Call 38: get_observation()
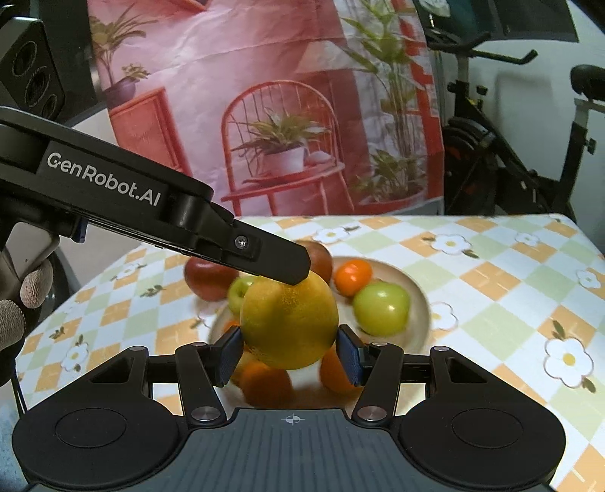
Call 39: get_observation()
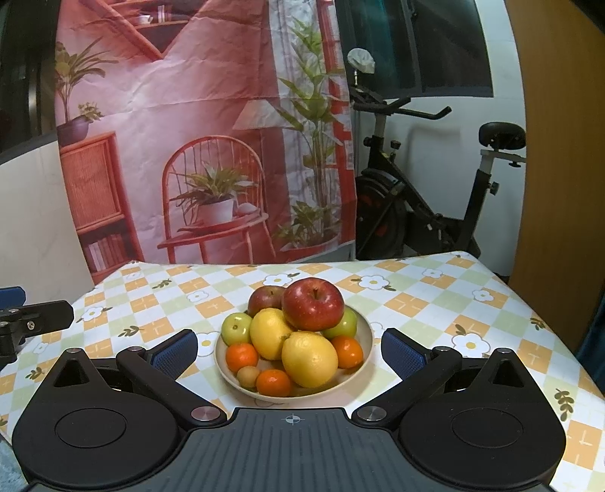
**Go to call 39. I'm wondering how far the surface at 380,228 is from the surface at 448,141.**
~23.9 inches.

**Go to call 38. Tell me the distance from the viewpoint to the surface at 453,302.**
~9.4 inches.

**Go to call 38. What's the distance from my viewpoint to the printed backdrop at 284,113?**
~33.4 inches.

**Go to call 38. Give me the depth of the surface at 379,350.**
~3.7 inches.

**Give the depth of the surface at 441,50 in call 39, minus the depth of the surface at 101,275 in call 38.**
21.4 inches.

